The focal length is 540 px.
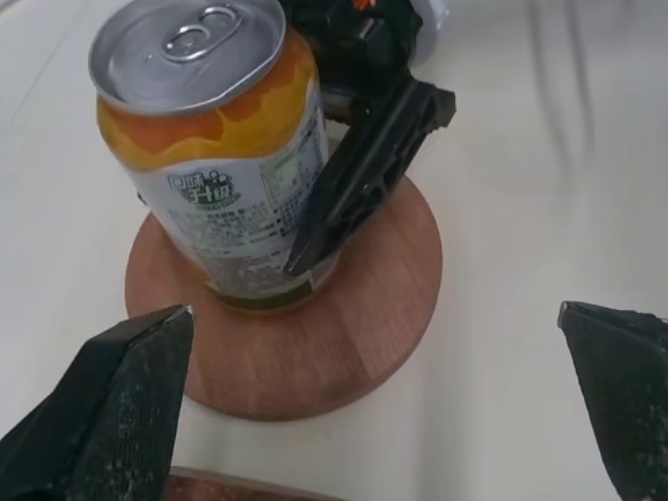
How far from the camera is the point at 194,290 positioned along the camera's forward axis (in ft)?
0.77

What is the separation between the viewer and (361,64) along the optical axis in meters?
0.18

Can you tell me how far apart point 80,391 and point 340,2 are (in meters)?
0.15

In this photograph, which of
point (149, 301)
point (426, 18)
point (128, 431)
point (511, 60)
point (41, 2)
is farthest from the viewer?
point (41, 2)

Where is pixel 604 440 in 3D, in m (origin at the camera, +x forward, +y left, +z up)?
(0.086, -0.045, -0.032)

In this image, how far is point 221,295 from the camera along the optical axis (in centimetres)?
22.2

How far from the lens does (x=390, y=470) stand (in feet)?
0.65

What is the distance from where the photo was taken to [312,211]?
17.4 centimetres

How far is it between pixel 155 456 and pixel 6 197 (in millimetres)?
276

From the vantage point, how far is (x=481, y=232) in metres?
0.25

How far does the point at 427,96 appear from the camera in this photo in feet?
0.59

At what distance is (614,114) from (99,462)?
29.2 cm

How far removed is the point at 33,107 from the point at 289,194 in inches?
10.00

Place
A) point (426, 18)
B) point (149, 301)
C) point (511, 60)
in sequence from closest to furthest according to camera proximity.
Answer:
1. point (426, 18)
2. point (149, 301)
3. point (511, 60)

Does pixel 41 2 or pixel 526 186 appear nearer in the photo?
pixel 526 186

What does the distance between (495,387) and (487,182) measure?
10.3cm

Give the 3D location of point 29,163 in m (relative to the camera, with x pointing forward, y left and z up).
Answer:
(0.309, 0.176, 0.051)

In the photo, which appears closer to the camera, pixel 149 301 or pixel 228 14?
pixel 228 14

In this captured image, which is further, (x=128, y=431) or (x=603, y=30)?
(x=603, y=30)

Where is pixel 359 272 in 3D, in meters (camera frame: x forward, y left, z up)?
(0.230, -0.011, -0.010)

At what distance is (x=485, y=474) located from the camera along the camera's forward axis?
19.5cm

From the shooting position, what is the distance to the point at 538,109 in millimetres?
283

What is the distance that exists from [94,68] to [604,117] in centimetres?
24.4
